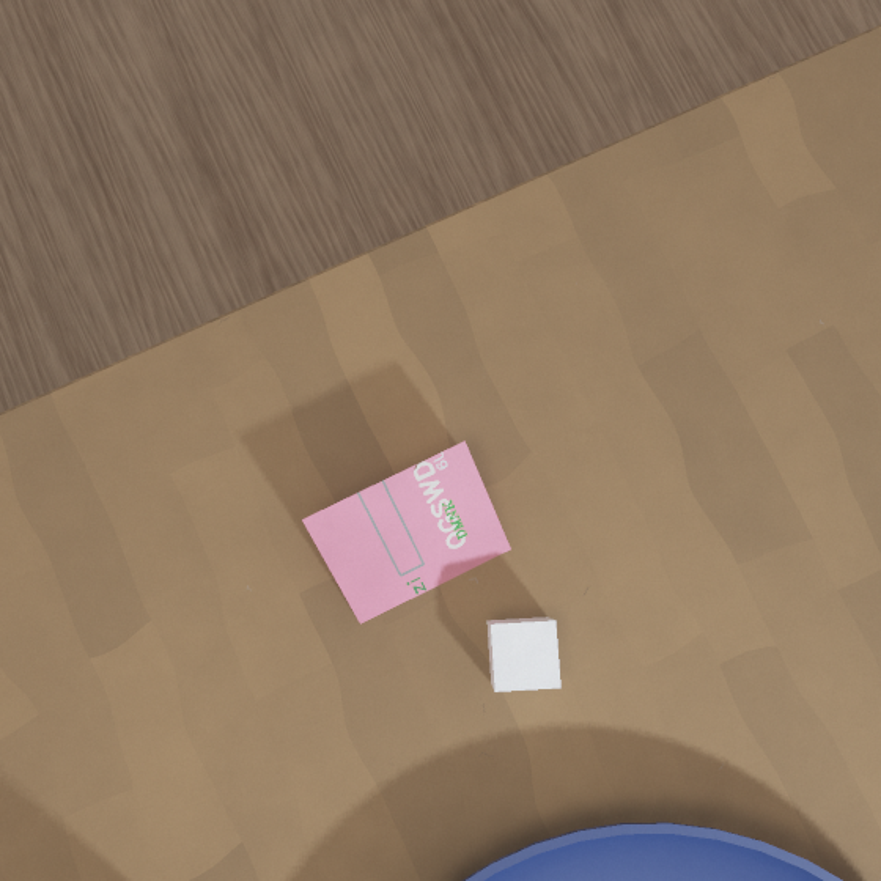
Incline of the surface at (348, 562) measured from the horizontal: 35 degrees
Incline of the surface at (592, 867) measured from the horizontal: 27 degrees
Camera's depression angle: 81 degrees
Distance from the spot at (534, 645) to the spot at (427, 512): 0.070 m
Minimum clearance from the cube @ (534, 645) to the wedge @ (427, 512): 0.023 m
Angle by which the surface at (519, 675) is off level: 0 degrees
